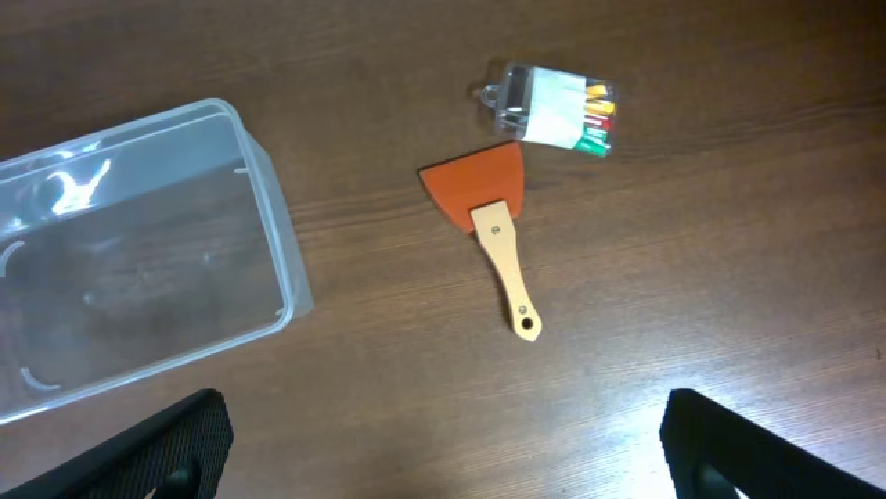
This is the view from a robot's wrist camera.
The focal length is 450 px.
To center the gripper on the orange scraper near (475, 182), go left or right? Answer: right
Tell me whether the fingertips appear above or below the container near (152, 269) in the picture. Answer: below
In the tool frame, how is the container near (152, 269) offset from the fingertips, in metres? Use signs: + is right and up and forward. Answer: -0.276, -0.125, 0.307
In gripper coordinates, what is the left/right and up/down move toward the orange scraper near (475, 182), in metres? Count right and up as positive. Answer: 0.032, -0.050
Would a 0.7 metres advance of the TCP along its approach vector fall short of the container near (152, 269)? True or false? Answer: false
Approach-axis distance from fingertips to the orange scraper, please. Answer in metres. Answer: 0.343
